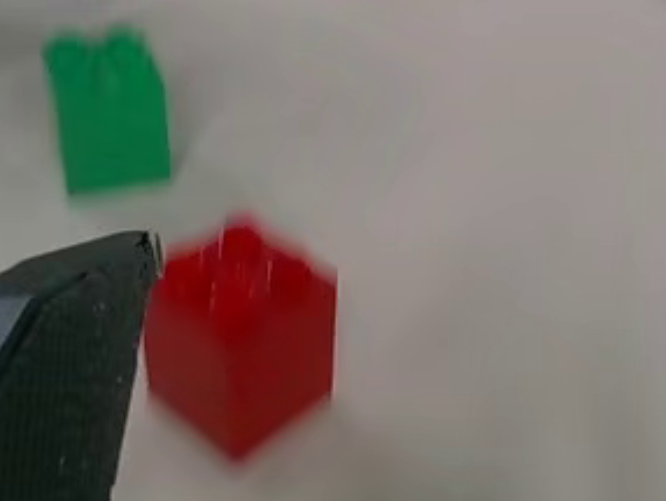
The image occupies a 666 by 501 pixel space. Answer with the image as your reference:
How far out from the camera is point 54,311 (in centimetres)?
8.0

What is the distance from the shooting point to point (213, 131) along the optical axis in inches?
12.82

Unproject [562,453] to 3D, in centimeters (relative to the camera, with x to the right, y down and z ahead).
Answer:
(5.4, 4.7, 21.5)

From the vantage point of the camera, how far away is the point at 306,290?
20.0cm

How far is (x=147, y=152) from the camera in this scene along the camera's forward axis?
29.1 cm

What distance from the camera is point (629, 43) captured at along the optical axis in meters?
0.405

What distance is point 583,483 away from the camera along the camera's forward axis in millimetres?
208

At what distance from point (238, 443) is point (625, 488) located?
3.43 inches

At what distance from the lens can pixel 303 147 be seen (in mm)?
320

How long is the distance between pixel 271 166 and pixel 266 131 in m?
0.022

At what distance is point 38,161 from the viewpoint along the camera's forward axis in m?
0.307

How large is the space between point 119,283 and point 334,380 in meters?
0.141

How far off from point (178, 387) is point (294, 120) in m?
0.144

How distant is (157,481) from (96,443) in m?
0.126

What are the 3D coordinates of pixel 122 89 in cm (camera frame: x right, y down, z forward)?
(-6.2, -4.8, 27.6)

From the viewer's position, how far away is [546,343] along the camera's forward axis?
243mm

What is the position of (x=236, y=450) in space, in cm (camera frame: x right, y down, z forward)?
(-2.1, 4.4, 21.0)

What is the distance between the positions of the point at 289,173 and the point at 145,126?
49mm
